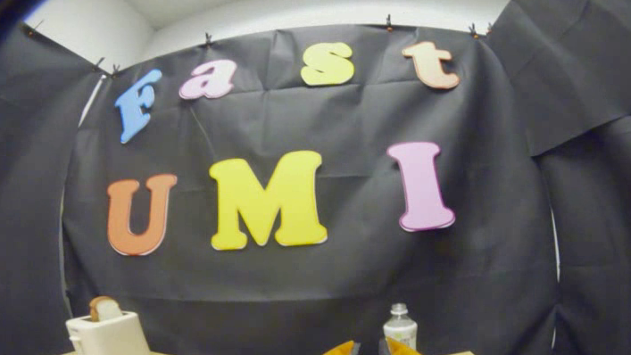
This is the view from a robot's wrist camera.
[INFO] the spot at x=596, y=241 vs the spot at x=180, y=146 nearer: the spot at x=596, y=241
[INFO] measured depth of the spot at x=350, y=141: 35.2 in
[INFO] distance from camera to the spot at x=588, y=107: 18.7 in
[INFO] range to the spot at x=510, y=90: 33.2 in
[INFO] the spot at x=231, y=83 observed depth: 40.1 in
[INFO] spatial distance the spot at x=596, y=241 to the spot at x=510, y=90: 27.1 in
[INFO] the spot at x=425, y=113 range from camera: 35.4 in
